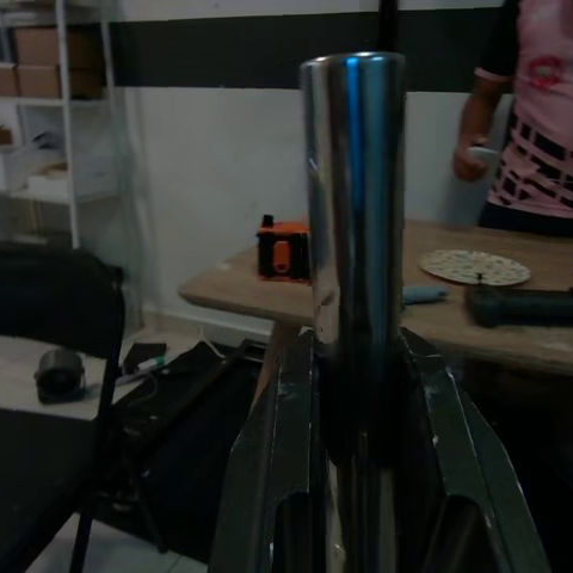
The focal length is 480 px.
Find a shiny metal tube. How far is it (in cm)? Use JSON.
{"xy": [353, 92], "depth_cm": 7.1}
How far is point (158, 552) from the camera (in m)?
1.035
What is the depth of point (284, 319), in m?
0.641
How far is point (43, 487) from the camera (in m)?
0.780
